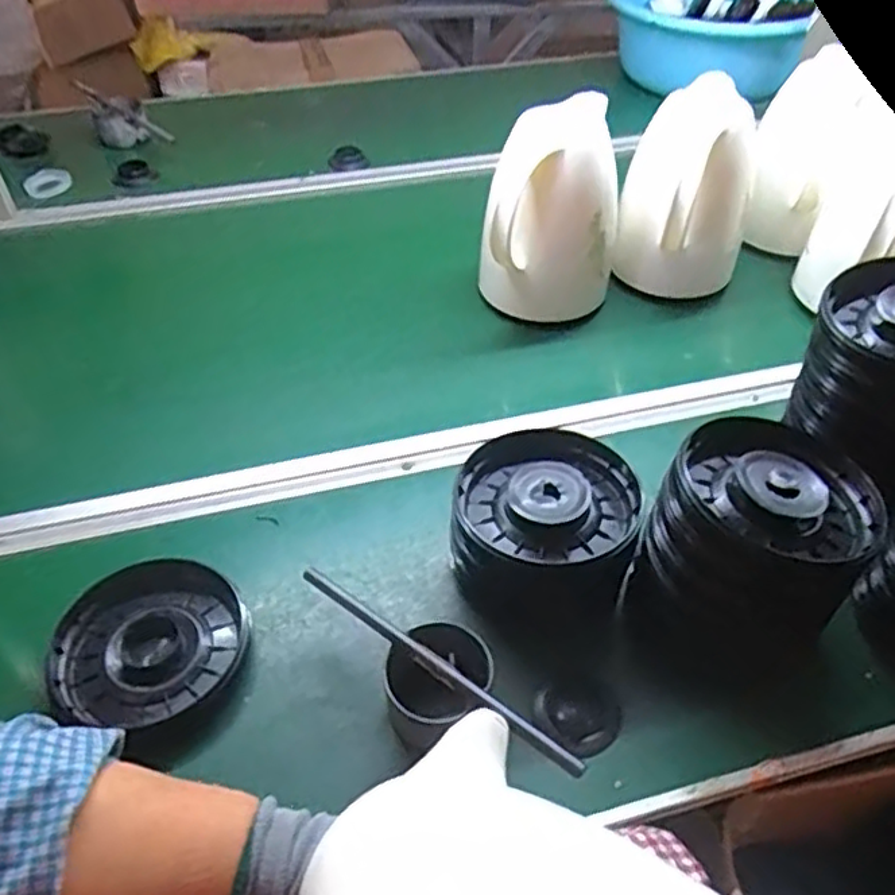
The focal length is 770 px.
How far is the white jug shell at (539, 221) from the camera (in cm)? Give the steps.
Edges: (580, 92), (547, 324)
Actual size ≈ 24.8 cm
Size in pixels = √((580 - 547)² + (324 - 92)²) = 234 px
Distance from the camera = focal length × actual size / size in pixels = 770 × 24.8 / 234 = 81.6 cm
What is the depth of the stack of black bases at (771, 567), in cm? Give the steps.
Edges: (813, 441), (677, 674)
Actual size ≈ 20.2 cm
Size in pixels = √((813 - 677)² + (674 - 441)²) = 270 px
Distance from the camera = focal length × actual size / size in pixels = 770 × 20.2 / 270 = 57.6 cm
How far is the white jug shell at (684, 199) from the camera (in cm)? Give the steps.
Edges: (708, 71), (669, 298)
Actual size ≈ 24.8 cm
Size in pixels = √((708 - 669)² + (298 - 71)²) = 230 px
Distance from the camera = focal length × actual size / size in pixels = 770 × 24.8 / 230 = 83.0 cm
